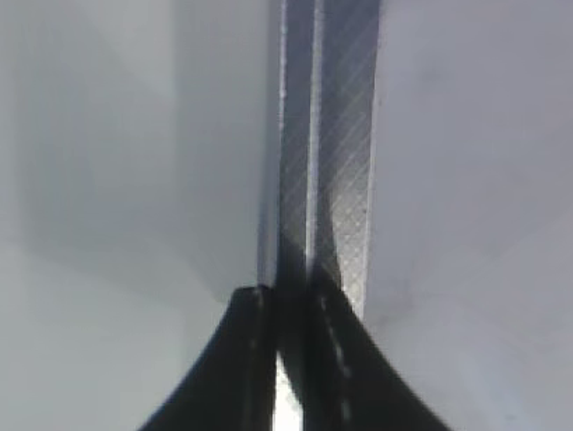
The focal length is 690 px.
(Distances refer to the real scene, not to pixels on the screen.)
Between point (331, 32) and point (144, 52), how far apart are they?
3.3 centimetres

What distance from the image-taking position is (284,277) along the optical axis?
126 mm

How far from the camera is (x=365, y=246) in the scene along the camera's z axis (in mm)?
127

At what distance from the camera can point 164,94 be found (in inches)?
4.73

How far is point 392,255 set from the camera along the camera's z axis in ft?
0.425

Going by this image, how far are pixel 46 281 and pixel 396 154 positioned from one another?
0.227 ft

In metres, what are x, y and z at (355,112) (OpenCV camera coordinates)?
(0.012, -0.018, 0.116)

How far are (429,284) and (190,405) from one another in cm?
6.5

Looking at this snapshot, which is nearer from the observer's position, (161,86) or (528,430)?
(161,86)

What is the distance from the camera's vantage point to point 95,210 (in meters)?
0.126

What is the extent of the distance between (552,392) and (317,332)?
0.068 m

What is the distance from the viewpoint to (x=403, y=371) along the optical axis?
13.9 centimetres

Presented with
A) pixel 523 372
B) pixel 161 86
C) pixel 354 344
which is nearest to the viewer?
pixel 354 344

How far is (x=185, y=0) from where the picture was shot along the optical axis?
11.5cm

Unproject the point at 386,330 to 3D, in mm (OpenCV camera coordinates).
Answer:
(19, 22, 134)

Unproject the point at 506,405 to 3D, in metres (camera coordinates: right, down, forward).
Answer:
(0.044, 0.038, 0.144)

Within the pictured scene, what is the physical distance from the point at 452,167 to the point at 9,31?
0.083m

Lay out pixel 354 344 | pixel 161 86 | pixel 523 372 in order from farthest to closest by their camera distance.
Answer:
1. pixel 523 372
2. pixel 161 86
3. pixel 354 344

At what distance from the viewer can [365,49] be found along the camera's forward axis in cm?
11.3

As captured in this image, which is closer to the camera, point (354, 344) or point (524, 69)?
point (354, 344)

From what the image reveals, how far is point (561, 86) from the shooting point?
129mm

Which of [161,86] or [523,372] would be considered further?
[523,372]

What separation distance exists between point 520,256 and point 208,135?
6.7cm
